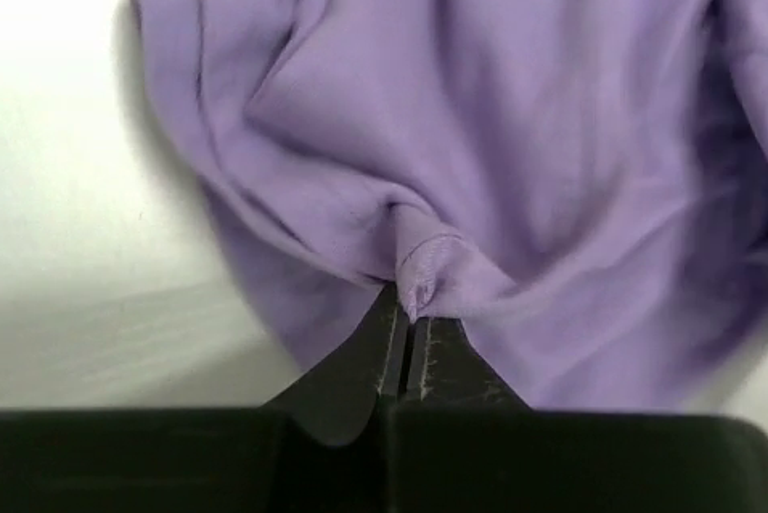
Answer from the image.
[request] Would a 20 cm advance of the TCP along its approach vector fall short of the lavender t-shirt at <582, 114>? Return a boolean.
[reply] false
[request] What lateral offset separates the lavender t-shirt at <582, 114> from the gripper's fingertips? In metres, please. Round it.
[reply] right: 0.05 m
